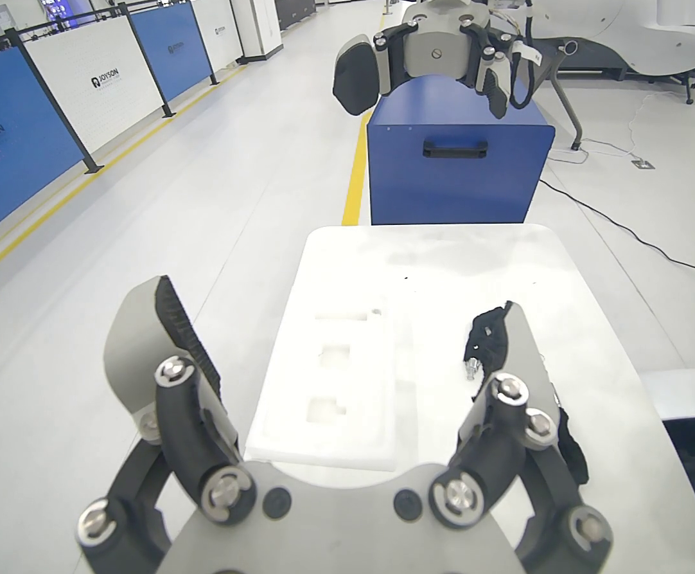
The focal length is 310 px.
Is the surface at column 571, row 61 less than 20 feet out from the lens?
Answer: Yes
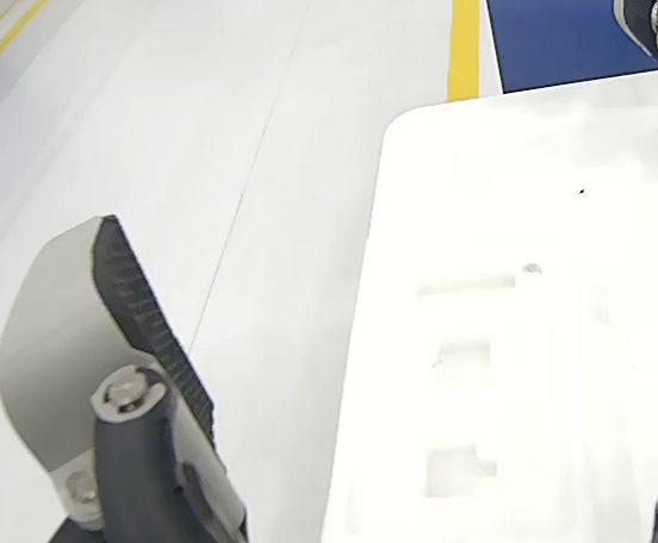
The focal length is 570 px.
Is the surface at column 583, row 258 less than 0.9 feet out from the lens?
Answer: No
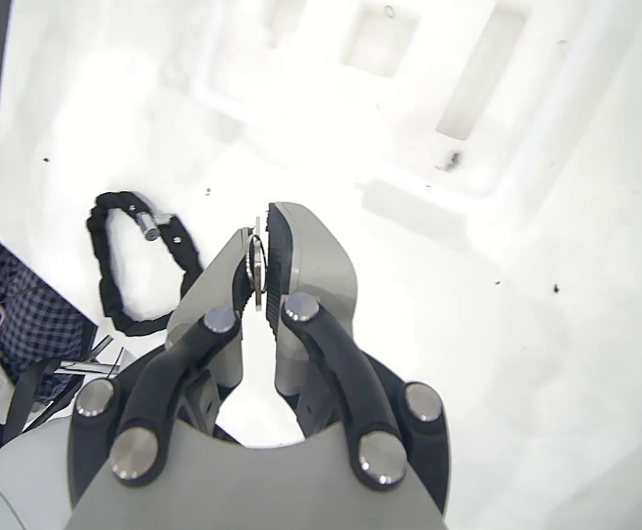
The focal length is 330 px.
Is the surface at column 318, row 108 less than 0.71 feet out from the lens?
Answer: No
